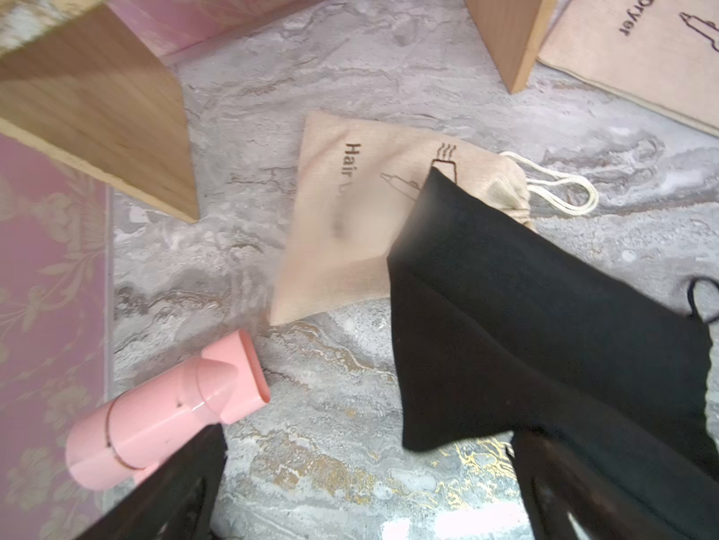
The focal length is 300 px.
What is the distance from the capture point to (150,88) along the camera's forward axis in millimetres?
346

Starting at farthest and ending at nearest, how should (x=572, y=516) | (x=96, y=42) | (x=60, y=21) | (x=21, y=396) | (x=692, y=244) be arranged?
(x=21, y=396), (x=96, y=42), (x=692, y=244), (x=60, y=21), (x=572, y=516)

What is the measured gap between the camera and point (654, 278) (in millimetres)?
250

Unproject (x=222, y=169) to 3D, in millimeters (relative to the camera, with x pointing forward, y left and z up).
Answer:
(374, 166, 115)

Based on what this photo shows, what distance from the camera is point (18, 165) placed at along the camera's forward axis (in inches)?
14.46

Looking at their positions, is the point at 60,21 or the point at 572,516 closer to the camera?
the point at 572,516

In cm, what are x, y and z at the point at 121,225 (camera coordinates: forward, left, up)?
(38.8, 29.7, 5.3)

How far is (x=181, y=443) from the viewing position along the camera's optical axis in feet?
0.88

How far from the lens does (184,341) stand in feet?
1.11

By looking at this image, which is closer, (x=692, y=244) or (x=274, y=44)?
(x=692, y=244)

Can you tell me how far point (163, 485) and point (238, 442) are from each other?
267 mm

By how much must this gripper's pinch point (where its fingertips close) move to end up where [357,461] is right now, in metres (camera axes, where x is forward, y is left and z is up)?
(0.180, 0.004, -0.113)

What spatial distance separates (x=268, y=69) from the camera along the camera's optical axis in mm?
391

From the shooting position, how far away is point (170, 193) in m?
0.33

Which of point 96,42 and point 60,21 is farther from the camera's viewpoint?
point 96,42

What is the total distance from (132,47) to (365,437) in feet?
1.47

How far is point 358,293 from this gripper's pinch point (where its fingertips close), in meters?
0.14

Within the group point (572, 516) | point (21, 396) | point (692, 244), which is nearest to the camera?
point (572, 516)

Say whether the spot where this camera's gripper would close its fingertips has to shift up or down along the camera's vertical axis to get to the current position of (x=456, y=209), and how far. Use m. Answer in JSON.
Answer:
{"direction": "up", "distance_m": 0.092}

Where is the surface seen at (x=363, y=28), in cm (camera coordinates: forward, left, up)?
(37.1, -0.6, 28.0)

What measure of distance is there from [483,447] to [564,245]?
182mm

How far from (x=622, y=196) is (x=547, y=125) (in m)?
0.09

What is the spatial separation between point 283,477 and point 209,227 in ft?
0.86

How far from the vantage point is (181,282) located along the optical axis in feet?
1.16

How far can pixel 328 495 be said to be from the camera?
0.904ft

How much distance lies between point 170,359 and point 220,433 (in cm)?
29.2

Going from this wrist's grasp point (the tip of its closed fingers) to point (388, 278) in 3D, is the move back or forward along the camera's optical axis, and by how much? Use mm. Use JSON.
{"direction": "forward", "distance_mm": 128}
